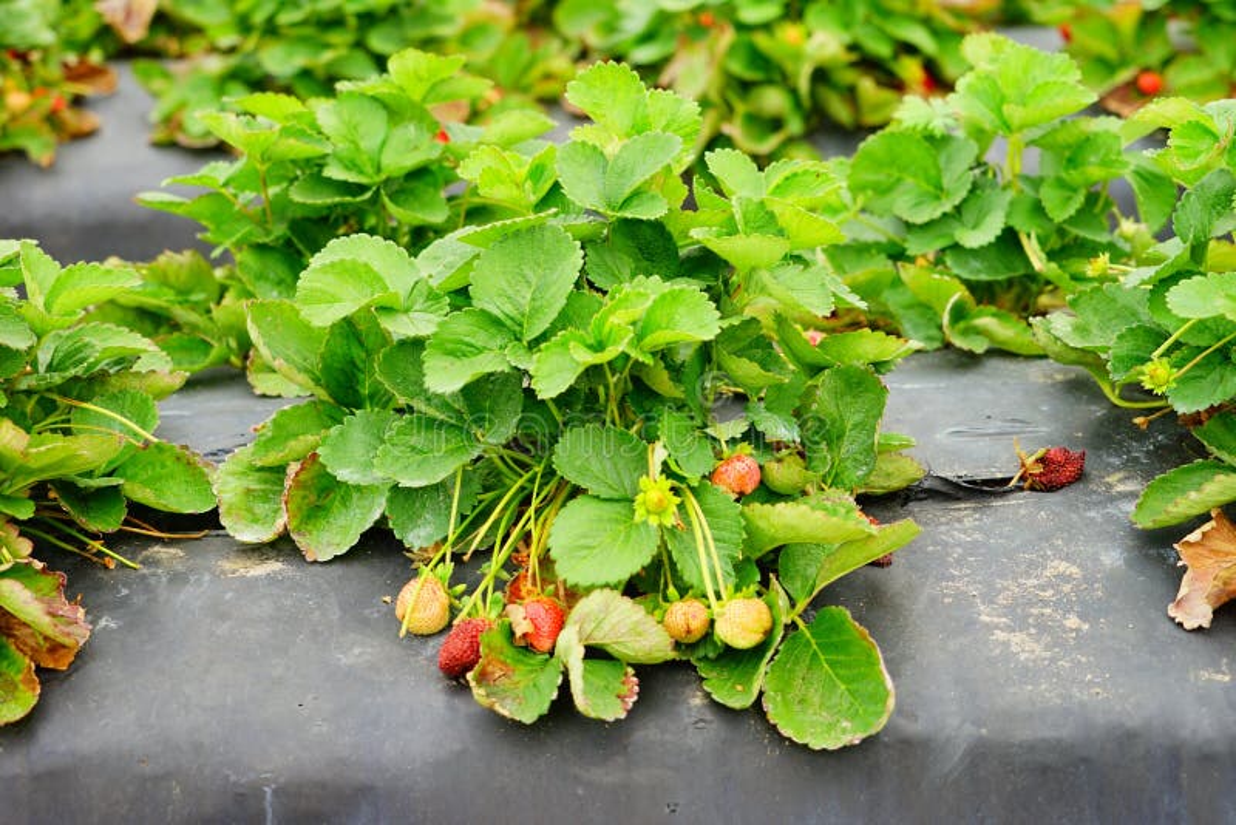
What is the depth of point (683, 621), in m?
1.65
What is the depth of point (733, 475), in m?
1.69
